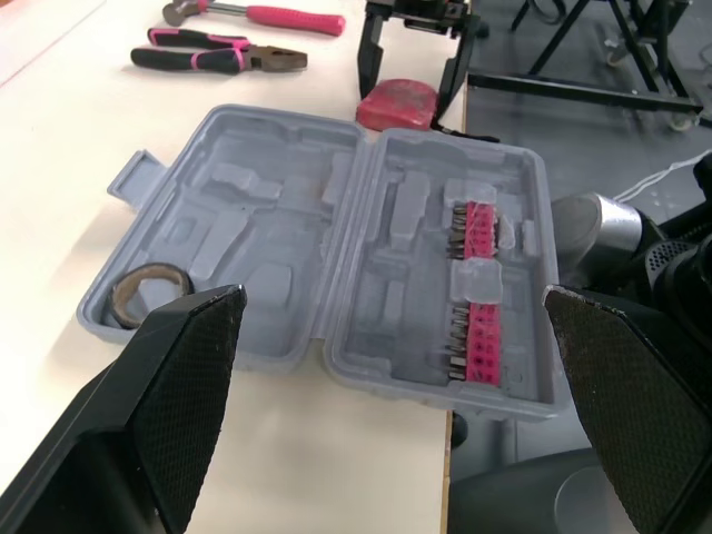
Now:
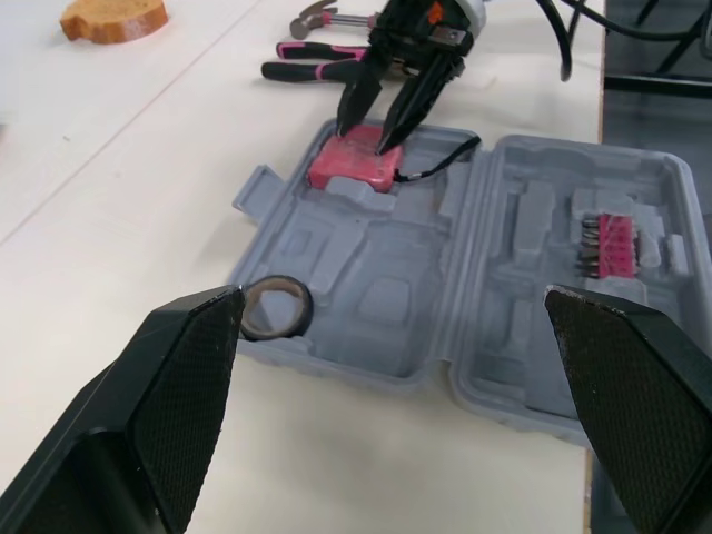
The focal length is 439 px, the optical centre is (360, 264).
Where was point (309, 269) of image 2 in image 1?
[191, 256]
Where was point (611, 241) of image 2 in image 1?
[475, 226]
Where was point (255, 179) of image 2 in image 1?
[133, 165]
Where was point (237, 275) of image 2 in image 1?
[112, 262]
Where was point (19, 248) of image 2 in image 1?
out of view
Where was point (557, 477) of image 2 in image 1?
[421, 438]
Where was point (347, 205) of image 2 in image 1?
[233, 192]
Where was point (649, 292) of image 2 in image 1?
[503, 270]
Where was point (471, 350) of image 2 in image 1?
[345, 328]
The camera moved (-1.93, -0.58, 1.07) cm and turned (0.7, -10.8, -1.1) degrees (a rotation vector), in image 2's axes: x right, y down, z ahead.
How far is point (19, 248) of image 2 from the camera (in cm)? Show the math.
In image 1: out of view, so can't triangulate
Depth by eye ~ 30.4 cm
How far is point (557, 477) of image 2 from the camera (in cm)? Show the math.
In image 1: (421, 438)
Lens distortion: small
With the camera's turn undone = (421, 438) rotated by (-0.7, 10.8, 1.1) degrees = (506, 454)
Parallax in x = 506 - 557 = -51 px
Pixels from centre = 506 - 360 = 146 px
Depth = (focal length * move right - pixels from centre * move ahead) / parallax = (439 * (-1.93) - 146 * 1.07) / (-51) = (-847.27 - 156.22) / (-51) = -1003.49 / (-51) = 19.7 cm
